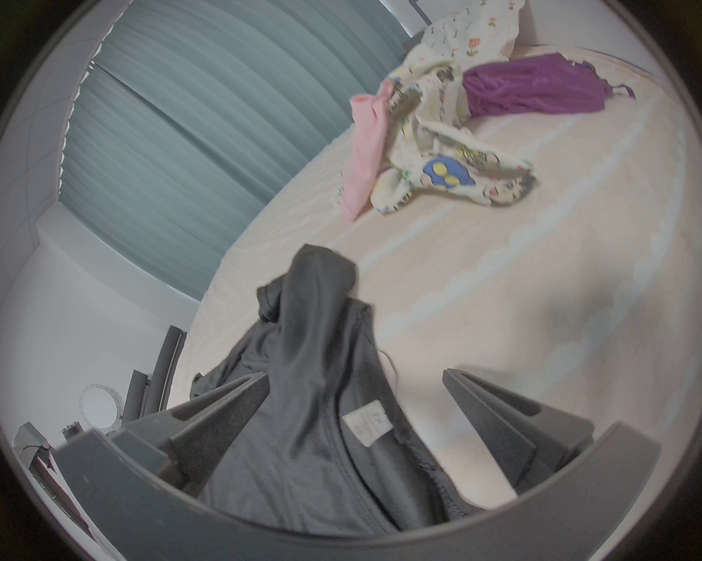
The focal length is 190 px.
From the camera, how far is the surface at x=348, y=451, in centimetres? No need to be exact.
It's roughly 10 centimetres from the lens.
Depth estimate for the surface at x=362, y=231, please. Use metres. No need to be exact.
It's roughly 0.23 metres from the lens.
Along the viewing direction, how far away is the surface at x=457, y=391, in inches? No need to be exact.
It's about 3 inches away.
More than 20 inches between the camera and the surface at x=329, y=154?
Yes
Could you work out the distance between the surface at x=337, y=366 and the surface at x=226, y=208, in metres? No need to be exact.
That's roughly 1.75 metres.
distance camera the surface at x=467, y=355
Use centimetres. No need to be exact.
Depth: 10 centimetres.
